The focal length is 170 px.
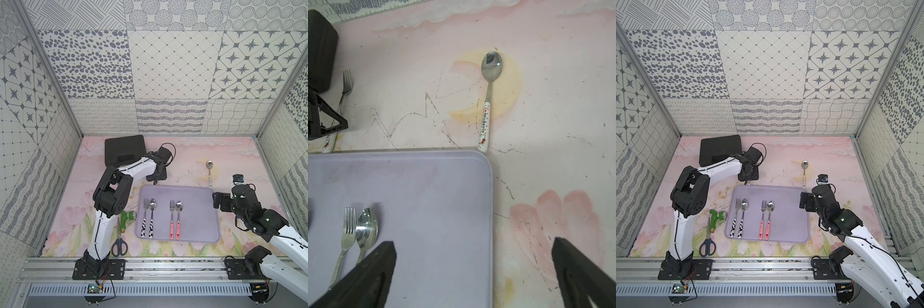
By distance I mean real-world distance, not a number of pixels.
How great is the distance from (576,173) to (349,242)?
334mm

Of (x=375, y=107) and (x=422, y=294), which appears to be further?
(x=375, y=107)

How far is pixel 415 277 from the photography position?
0.747 feet

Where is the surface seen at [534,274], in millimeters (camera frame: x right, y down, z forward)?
(85, 131, 198)

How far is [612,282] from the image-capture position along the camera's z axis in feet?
0.201

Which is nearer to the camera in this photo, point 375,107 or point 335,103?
point 375,107

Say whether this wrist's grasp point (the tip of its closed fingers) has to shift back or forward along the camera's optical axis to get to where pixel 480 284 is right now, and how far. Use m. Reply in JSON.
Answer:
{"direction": "forward", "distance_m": 0.110}

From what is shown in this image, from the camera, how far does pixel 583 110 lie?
0.798ft

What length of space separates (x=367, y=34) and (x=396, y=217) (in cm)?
43.2

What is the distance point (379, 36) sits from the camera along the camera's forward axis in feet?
1.398

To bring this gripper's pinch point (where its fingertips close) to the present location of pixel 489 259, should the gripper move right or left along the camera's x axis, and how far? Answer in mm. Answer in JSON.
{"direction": "right", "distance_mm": 28}

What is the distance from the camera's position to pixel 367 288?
7.6 cm

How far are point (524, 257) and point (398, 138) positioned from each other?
0.257m

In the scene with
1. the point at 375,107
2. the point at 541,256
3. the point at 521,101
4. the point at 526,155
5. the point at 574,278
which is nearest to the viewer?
the point at 574,278

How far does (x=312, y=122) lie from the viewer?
0.260m

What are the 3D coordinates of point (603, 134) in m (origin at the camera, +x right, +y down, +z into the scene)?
(0.196, -0.025, 0.226)

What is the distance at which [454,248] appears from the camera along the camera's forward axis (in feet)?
0.742

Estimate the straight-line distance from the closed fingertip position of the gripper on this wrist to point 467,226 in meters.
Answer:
0.141

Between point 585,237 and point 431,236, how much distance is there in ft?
0.632

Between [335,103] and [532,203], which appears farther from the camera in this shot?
[335,103]

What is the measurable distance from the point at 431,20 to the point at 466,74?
186 millimetres

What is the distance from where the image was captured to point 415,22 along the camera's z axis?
41.1cm

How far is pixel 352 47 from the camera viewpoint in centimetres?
43.7

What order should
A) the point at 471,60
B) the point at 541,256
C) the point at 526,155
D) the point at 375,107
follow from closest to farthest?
the point at 541,256
the point at 526,155
the point at 471,60
the point at 375,107

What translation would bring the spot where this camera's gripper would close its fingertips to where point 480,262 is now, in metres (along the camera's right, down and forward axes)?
(0.018, 0.076, 0.117)

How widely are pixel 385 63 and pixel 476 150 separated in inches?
11.32

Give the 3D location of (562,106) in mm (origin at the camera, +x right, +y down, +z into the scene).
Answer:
(155, -67, 253)
